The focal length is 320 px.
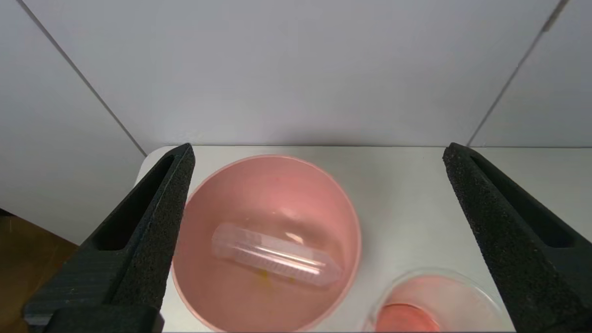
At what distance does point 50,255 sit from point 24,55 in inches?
45.11

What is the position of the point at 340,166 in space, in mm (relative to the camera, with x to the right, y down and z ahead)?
(52, 0, 368)

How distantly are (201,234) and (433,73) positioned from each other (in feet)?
0.83

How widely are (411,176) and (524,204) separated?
279 mm

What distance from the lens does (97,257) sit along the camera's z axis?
0.07 m

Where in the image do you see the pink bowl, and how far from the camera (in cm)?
[353, 224], 25.2 cm

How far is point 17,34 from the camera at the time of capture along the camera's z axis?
26.3 centimetres

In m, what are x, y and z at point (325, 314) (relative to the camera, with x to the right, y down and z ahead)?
(0.020, 0.100, 0.215)

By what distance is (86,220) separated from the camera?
660 mm

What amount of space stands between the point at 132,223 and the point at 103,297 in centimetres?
2.5

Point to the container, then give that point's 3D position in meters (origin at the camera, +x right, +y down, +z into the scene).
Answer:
[440,293], at (0.106, 0.094, 0.233)

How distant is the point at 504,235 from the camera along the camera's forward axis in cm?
8.5

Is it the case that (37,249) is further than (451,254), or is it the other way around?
(37,249)

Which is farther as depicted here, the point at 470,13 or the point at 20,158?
the point at 20,158

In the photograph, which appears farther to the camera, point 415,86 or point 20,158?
point 20,158

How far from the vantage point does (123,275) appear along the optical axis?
0.07 metres

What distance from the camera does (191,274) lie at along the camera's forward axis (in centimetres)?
25.3

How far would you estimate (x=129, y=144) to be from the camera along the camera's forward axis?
399mm

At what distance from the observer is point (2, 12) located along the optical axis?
0.25 metres
